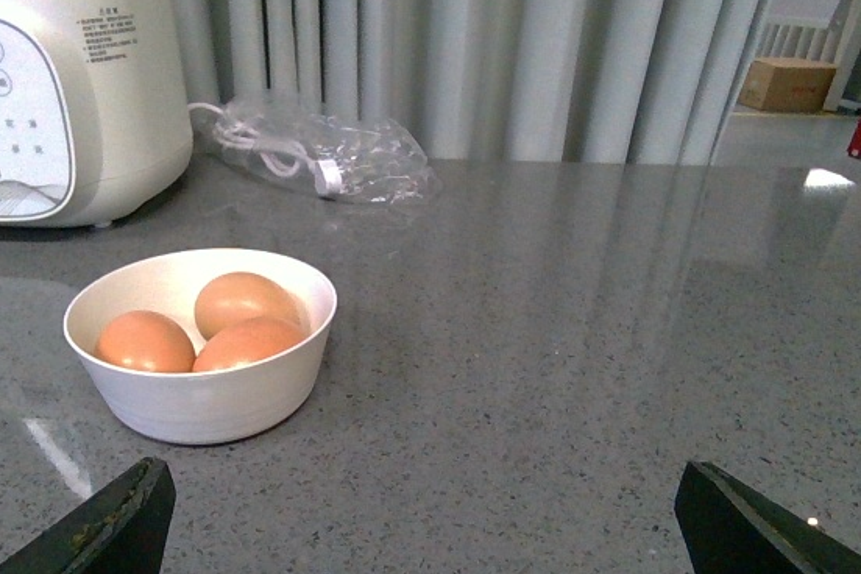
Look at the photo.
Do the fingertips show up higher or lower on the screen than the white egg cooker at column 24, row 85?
lower
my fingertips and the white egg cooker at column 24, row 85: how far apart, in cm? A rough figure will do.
40 centimeters
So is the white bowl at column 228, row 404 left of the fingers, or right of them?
left
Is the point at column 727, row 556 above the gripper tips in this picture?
no
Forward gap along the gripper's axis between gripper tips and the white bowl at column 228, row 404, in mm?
121 millimeters
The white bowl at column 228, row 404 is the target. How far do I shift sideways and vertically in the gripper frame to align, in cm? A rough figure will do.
6 centimeters to the left, then 7 centimeters down
